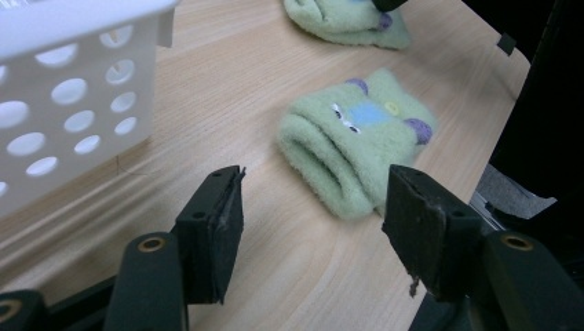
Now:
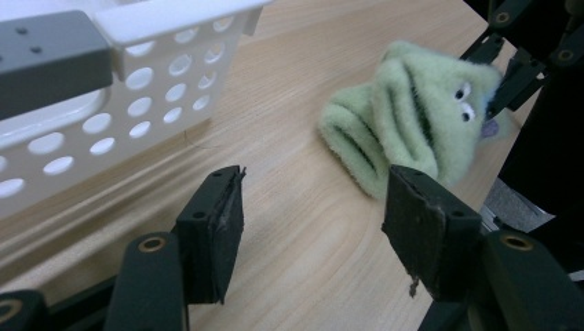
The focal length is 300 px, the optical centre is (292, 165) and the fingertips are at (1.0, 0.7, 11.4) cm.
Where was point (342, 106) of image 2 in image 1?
[300, 117]
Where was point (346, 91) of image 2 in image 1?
[305, 99]
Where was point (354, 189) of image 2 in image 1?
[318, 209]
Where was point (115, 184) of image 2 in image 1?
[29, 225]
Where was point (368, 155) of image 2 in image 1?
[332, 170]
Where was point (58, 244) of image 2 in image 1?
out of view
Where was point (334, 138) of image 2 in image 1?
[293, 153]
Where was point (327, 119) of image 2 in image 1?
[283, 132]
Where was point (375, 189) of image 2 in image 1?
[340, 209]
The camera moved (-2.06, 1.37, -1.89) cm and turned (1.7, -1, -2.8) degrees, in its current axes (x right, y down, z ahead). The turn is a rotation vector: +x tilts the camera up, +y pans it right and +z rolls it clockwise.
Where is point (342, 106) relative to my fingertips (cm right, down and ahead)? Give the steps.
Same point in image 1: (300, 117)
Lens distortion: small
Corrected for the turn = (300, 117) rotated by (-1.7, 1, 2.8) degrees = (307, 127)
Disparity in x = 307 − 342 = -35 px
Pixels from centre = 307 − 292 = 15 px
Depth = (focal length × move right − pixels from centre × move ahead) ÷ disparity = (300 × (-2.06) − 15 × (-1.89)) ÷ (-35) = (-618 − (-28.35)) ÷ (-35) = -589.65 ÷ (-35) = 16.8 cm
Right of the camera = (x − centre x) × depth ÷ focal length = (342 − 292) × 16.8 ÷ 300 = 2.8 cm
Down from the camera = (y − centre y) × depth ÷ focal length = (106 − 165) × 16.8 ÷ 300 = -3.3 cm
From the fingertips = (right, down, depth) − fingertips = (2.8, -3.3, 16.8) − (1.0, 0.7, 11.4) = (1.8, -4.0, 5.4) cm
Would the fingertips close on that exact spot? no
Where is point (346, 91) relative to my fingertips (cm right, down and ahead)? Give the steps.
Same point in image 1: (305, 99)
Lens distortion: small
Corrected for the turn = (305, 99) rotated by (-1.7, 1, 2.8) degrees = (313, 109)
Disparity in x = 313 − 346 = -33 px
Pixels from centre = 313 − 292 = 21 px
Depth = (focal length × move right − pixels from centre × move ahead) ÷ disparity = (300 × (-2.06) − 21 × (-1.89)) ÷ (-33) = (-618 − (-39.69)) ÷ (-33) = -578.31 ÷ (-33) = 17.5 cm
Right of the camera = (x − centre x) × depth ÷ focal length = (346 − 292) × 17.5 ÷ 300 = 3.1 cm
Down from the camera = (y − centre y) × depth ÷ focal length = (91 − 165) × 17.5 ÷ 300 = -4.3 cm
From the fingertips = (right, down, depth) − fingertips = (3.1, -4.3, 17.5) − (1.0, 0.7, 11.4) = (2.1, -5.0, 6.1) cm
Would the fingertips close on that exact spot? no
